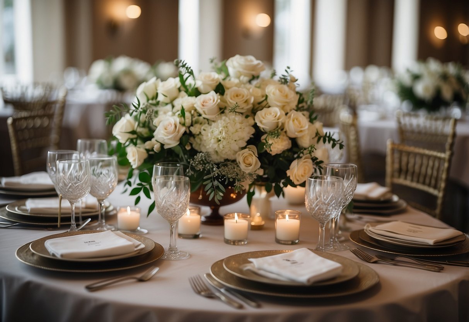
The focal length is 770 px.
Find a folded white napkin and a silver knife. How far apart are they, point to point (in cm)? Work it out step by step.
Folded white napkin: at (92, 245), depth ≈ 159.4 cm
Silver knife: at (230, 291), depth ≈ 146.3 cm
Difference in the image plane ≈ 29.5 cm
Depth difference = 159.4 - 146.3 = 13.1 cm
Distance = sqrt(difference in the image plane^2 + depth difference^2) = sqrt(29.5^2 + 13.1^2) = 32.3 cm
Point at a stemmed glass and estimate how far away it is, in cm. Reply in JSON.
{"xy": [344, 199], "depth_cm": 170.4}
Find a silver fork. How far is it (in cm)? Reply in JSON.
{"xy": [390, 261], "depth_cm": 164.5}
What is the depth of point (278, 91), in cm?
188.2
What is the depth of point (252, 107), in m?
1.911
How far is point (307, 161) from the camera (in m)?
1.871
